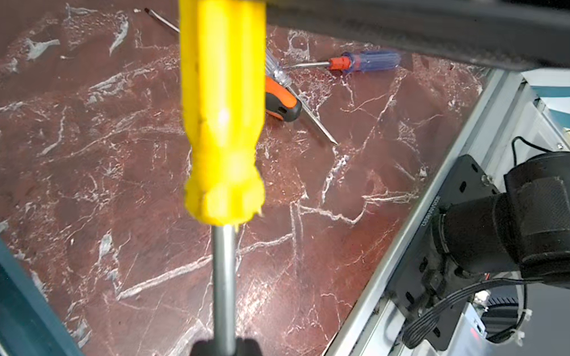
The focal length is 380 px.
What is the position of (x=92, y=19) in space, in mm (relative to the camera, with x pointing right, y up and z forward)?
(-152, 117, 272)

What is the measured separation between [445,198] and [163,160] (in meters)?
0.298

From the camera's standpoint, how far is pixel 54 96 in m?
0.245

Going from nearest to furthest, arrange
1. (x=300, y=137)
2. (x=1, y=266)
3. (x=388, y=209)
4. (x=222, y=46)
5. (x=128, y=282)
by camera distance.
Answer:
(x=222, y=46) → (x=1, y=266) → (x=128, y=282) → (x=300, y=137) → (x=388, y=209)

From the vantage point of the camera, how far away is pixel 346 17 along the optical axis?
2.60 inches

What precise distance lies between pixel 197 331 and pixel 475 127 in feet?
1.358

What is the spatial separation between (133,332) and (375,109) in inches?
12.20

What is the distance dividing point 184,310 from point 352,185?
0.192 m

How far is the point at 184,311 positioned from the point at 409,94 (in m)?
0.338

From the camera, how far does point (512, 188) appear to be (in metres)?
0.340

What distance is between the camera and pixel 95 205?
0.246 meters

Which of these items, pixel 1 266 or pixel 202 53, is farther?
pixel 1 266

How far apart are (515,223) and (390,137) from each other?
132 mm

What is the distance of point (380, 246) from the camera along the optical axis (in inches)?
14.97

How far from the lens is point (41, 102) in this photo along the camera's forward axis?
0.783ft

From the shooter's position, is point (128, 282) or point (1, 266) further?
point (128, 282)

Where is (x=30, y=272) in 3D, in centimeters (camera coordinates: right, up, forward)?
(-15.6, -5.4, 21.8)

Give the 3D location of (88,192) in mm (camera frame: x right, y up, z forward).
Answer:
(-135, -9, 245)

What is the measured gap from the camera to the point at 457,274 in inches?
15.84

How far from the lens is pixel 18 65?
235mm

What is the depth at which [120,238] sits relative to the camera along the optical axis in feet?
0.825

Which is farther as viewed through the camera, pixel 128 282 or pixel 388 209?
pixel 388 209

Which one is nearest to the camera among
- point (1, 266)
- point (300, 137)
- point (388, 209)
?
point (1, 266)
